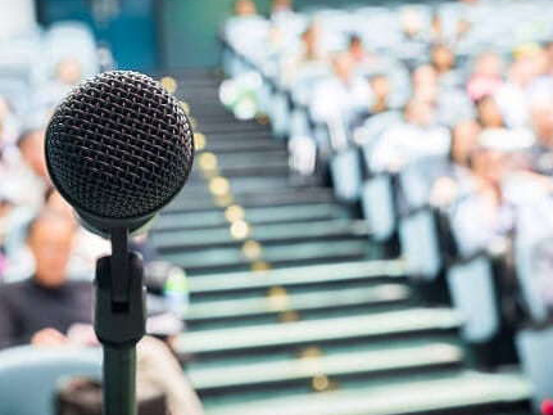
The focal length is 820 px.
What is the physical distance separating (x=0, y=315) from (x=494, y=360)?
214 centimetres

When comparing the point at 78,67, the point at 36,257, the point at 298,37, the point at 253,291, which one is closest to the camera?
the point at 36,257

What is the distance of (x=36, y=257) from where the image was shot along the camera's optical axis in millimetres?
2688

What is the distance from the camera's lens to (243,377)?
3.53m

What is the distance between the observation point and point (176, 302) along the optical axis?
3075 mm

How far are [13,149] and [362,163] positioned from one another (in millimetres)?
1992

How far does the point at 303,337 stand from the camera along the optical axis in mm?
3789

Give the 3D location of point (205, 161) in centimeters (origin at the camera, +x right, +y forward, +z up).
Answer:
(-51, 592, 33)

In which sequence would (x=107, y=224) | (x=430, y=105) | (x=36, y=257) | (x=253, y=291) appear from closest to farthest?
(x=107, y=224) < (x=36, y=257) < (x=253, y=291) < (x=430, y=105)

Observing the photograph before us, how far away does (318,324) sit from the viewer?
3919mm

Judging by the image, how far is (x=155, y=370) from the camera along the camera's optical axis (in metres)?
2.01

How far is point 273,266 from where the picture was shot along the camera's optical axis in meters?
4.44

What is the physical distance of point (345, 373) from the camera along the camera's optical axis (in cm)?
356

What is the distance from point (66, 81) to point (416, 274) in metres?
3.15

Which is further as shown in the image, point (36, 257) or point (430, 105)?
point (430, 105)

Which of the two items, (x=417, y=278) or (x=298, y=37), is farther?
(x=298, y=37)

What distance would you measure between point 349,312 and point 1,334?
190 cm

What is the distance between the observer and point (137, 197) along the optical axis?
674 mm

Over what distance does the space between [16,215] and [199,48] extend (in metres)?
7.45

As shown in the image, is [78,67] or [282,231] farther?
[78,67]

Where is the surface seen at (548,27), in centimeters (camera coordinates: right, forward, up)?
(294, 887, 194)

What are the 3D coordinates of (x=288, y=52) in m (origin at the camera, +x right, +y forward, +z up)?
(0.10, 6.97, 1.32)

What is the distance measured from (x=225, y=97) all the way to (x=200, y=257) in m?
3.40
